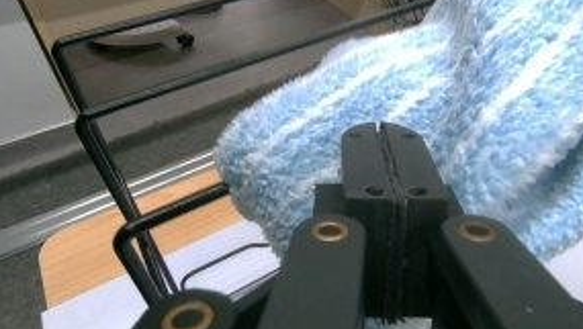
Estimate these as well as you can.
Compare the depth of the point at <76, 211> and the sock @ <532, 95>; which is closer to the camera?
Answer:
the sock @ <532, 95>
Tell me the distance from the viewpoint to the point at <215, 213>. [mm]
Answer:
465 mm
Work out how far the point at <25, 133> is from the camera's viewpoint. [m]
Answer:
1.343 m
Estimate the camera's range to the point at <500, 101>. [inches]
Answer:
4.5 in
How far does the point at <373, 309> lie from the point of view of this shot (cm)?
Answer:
8.3 cm
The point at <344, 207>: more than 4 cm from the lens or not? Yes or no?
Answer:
yes
